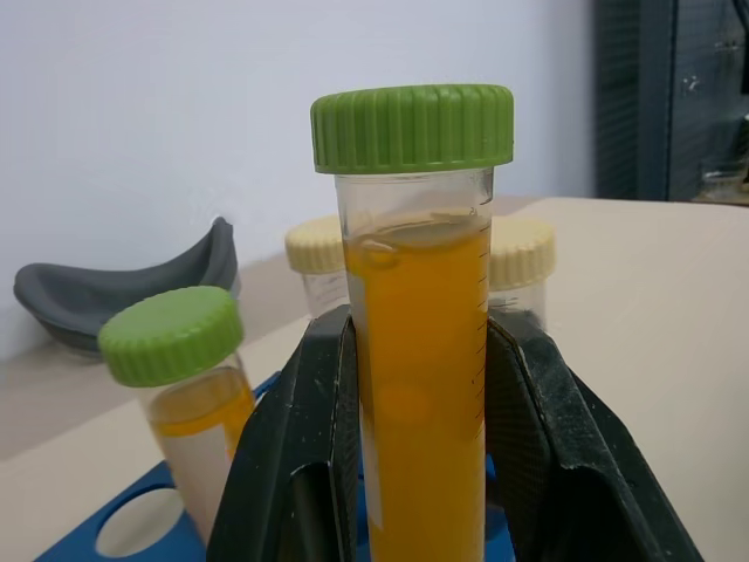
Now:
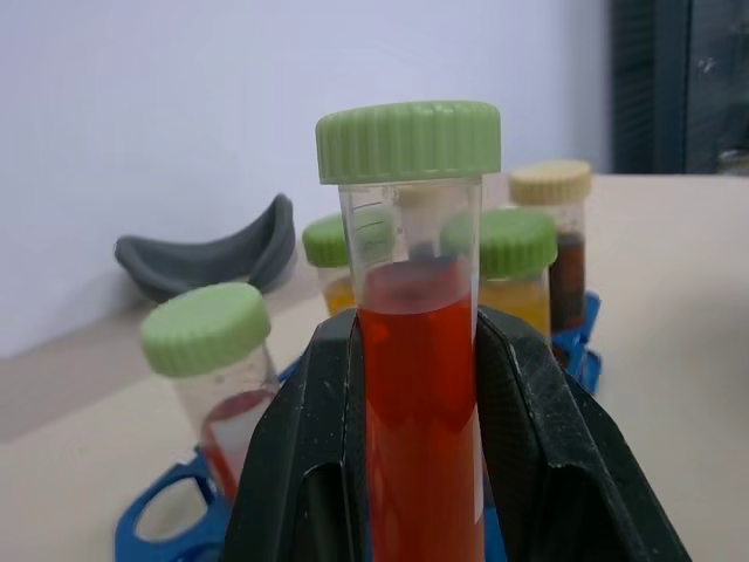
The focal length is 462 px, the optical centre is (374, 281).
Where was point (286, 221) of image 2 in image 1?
[224, 249]
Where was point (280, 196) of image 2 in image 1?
[218, 221]
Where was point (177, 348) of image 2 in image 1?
moved
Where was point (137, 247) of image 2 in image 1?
[44, 278]
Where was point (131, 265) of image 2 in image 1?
[34, 301]
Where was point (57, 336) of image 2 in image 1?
out of view
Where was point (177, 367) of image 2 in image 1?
moved
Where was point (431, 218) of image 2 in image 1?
moved
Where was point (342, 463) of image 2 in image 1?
on the gripper
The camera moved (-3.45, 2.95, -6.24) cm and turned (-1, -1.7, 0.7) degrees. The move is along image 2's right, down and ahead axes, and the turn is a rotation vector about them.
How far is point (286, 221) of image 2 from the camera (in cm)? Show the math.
Same point in image 1: (224, 249)
Lens distortion: small
Corrected for the turn = (224, 249) rotated by (1, 1.7, -0.7) degrees = (238, 243)
Parallax in x = 238 - 286 = -48 px
Pixels from centre = 238 - 374 = -136 px
Depth = (focal length · move right - pixels from centre · move ahead) / parallax = (462 · (-3.45) - (-136) · (-6.24)) / (-48) = (-1593.9 - 848.64) / (-48) = -2442.54 / (-48) = 50.9 cm
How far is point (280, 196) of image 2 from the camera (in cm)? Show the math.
Same point in image 1: (218, 221)
Lens distortion: small
Corrected for the turn = (218, 221) rotated by (1, 1.7, -0.7) degrees = (232, 215)
Parallax in x = 232 - 280 = -48 px
Pixels from centre = 232 - 374 = -142 px
Depth = (focal length · move right - pixels from centre · move ahead) / parallax = (462 · (-3.45) - (-142) · (-6.24)) / (-48) = (-1593.9 - 886.08) / (-48) = -2479.98 / (-48) = 51.7 cm
